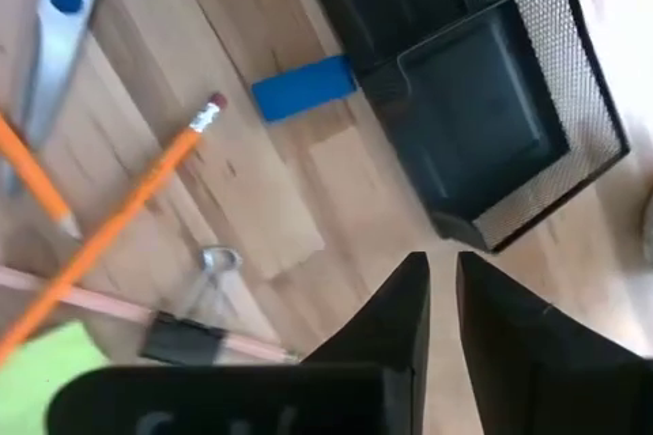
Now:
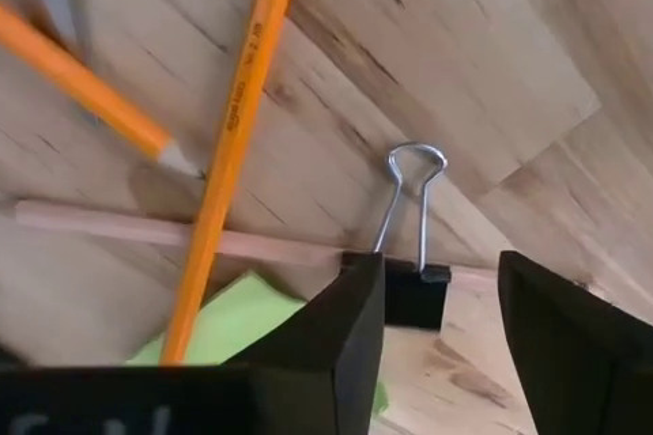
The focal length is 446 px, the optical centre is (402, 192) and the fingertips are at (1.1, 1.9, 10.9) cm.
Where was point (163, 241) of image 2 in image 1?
[17, 285]
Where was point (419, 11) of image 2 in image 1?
[244, 181]
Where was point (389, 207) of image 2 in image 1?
[197, 286]
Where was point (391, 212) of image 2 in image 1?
[197, 290]
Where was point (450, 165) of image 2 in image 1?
[241, 263]
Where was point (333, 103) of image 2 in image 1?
[182, 216]
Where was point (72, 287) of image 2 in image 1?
out of view
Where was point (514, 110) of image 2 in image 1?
[281, 239]
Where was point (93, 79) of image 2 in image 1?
[34, 164]
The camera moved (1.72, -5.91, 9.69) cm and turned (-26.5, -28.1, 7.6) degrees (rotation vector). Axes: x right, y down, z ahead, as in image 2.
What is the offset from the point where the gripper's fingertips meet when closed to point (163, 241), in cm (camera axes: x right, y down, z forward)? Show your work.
Same point in image 1: (17, 285)
Lens distortion: small
Corrected for the turn = (17, 285) rotated by (26.5, 28.1, -7.6) degrees = (303, 101)
Disparity in x = 303 - 163 = 140 px
Pixels from centre = 303 - 402 = -99 px
Depth = (focal length * move right - pixels from centre * move ahead) / disparity = (446 * 1.72 - (-99) * 9.69) / 140 = (767.12 - (-959.31)) / 140 = 1726.43 / 140 = 12.3 cm
Right of the camera = (x - centre x) * depth / focal length = (163 - 402) * 12.3 / 446 = -6.6 cm
Down from the camera = (y - centre y) * depth / focal length = (241 - 192) * 12.3 / 446 = 1.4 cm
From the fingertips = (right, down, depth) - fingertips = (-6.6, 1.4, 12.3) - (1.1, 1.9, 10.9) = (-7.7, -0.5, 1.4) cm
Between the fingers? no
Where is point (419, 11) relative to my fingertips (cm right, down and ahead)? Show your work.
Same point in image 1: (244, 181)
Lens distortion: small
Corrected for the turn = (244, 181) rotated by (26.5, 28.1, -7.6) degrees = (453, -33)
Disparity in y = -33 - 11 = -44 px
Pixels from centre = -33 - 192 = -225 px
Depth = (focal length * move down - pixels from centre * move ahead) / disparity = (446 * (-5.91) - (-225) * 9.69) / (-44) = (-2635.86 - (-2180.25)) / (-44) = -455.61 / (-44) = 10.4 cm
Right of the camera = (x - centre x) * depth / focal length = (419 - 402) * 10.4 / 446 = 0.4 cm
Down from the camera = (y - centre y) * depth / focal length = (11 - 192) * 10.4 / 446 = -4.2 cm
From the fingertips = (right, down, depth) - fingertips = (0.4, -4.2, 10.4) - (1.1, 1.9, 10.9) = (-0.7, -6.1, -0.5) cm
Between the fingers? no
